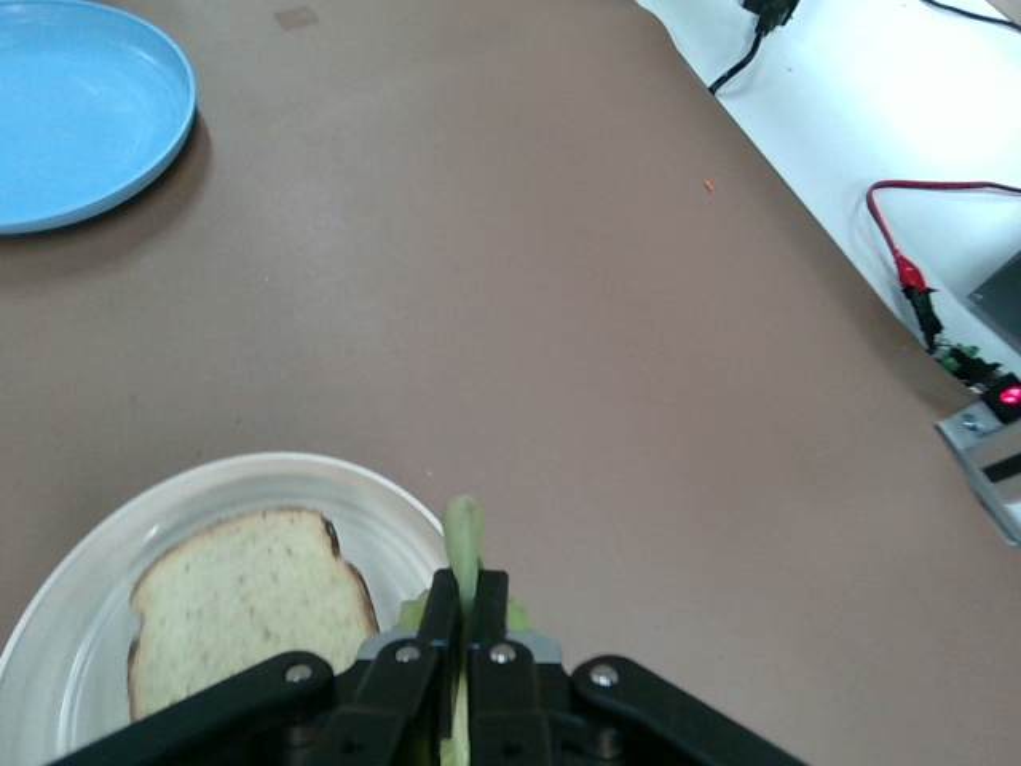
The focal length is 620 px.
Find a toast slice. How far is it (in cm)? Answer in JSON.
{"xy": [240, 599], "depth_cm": 27.8}
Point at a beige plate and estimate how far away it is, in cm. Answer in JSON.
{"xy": [64, 639], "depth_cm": 25.4}
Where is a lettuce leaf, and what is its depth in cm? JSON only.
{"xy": [461, 535], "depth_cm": 16.1}
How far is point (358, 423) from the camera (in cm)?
33.2
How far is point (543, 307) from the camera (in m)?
0.38
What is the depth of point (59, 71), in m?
0.41
